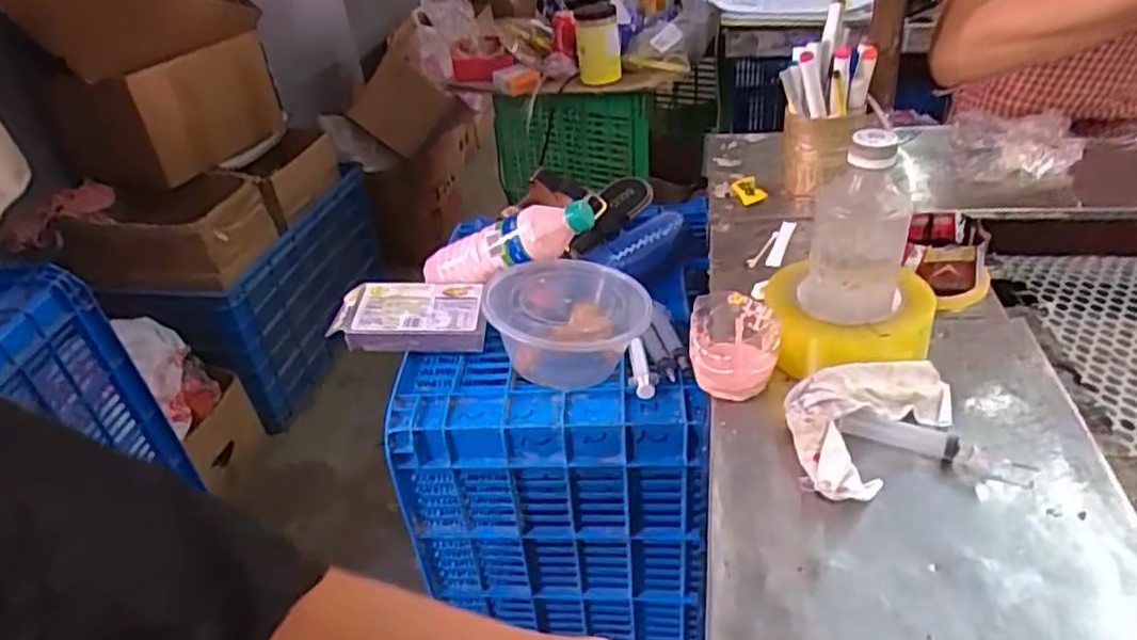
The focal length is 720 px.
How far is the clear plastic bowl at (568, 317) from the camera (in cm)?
74.6
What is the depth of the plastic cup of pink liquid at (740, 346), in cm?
54.9
